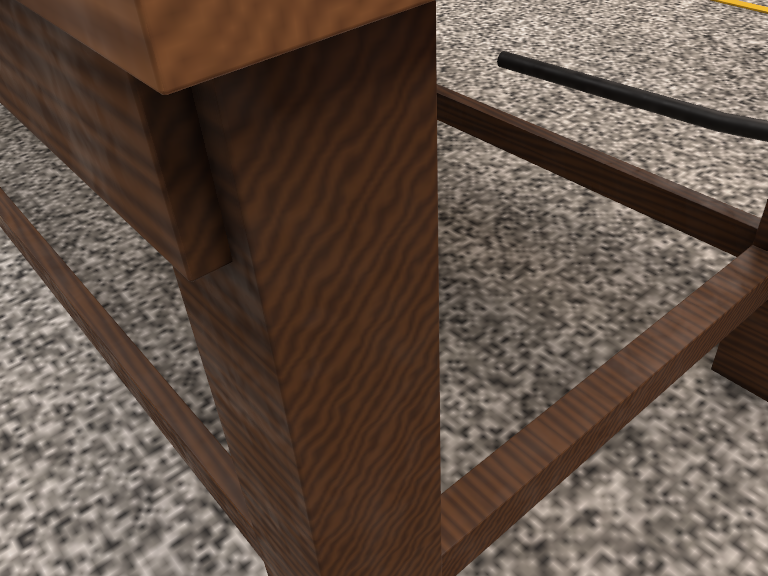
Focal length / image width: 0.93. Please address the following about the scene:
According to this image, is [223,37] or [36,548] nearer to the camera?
[223,37]

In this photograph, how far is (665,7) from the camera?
2422 millimetres

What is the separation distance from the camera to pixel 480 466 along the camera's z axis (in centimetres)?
74.3

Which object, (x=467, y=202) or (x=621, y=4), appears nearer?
(x=467, y=202)

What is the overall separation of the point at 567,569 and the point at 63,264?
2.684 ft

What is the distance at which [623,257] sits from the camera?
55.02 inches

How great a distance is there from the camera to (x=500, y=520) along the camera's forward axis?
0.724 meters

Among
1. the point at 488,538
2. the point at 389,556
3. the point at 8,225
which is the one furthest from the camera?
the point at 8,225

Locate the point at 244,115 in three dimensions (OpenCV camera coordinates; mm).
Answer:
(-48, -59, 248)

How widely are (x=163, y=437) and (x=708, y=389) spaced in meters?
0.854

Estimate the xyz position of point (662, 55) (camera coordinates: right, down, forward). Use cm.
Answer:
(82.0, -68.5, 212.1)

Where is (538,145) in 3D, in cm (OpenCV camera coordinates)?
(27.6, -25.4, 128.6)

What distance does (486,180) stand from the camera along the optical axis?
5.388 ft

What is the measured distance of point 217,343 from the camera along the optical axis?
1.241 ft

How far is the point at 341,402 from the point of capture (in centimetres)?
36.4

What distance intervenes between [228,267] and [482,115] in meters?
1.130

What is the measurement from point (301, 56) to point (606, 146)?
1603 mm

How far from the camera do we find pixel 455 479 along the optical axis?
3.373 ft

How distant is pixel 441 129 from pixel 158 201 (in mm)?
1630

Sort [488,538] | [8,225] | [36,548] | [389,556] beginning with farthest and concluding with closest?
[8,225] → [36,548] → [488,538] → [389,556]

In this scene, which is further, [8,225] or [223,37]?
[8,225]

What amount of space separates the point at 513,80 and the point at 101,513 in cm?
157.2

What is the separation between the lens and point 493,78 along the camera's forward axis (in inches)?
81.26
